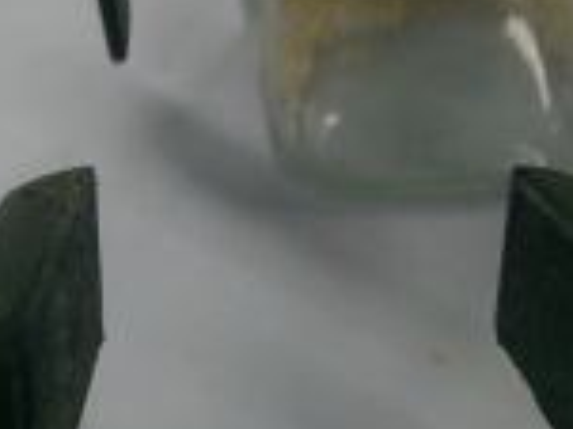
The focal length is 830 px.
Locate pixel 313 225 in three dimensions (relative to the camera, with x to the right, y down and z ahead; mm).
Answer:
(5, 2, 177)

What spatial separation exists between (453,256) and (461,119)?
34 mm

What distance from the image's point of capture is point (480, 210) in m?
0.174

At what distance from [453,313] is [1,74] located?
0.416 ft

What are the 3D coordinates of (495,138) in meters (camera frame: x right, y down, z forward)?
(0.045, -0.017, 0.182)

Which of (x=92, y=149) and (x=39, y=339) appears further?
(x=92, y=149)

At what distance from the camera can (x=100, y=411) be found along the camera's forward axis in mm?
161

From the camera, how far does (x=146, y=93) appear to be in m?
0.199

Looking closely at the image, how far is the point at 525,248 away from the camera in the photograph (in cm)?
9.8

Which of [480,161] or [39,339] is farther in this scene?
[480,161]

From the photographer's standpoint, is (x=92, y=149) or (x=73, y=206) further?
(x=92, y=149)

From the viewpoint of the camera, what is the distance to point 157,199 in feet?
0.603

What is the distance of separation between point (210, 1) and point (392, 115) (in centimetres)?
6.0

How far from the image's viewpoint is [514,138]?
0.596 feet

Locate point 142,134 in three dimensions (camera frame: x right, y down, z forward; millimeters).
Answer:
(-34, -19, 193)

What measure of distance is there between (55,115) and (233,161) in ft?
0.157

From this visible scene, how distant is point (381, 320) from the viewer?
0.164 meters

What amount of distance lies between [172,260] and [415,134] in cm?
6.0

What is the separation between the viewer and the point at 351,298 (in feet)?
0.549

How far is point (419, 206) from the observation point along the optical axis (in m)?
0.176

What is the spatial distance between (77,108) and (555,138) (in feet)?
0.363
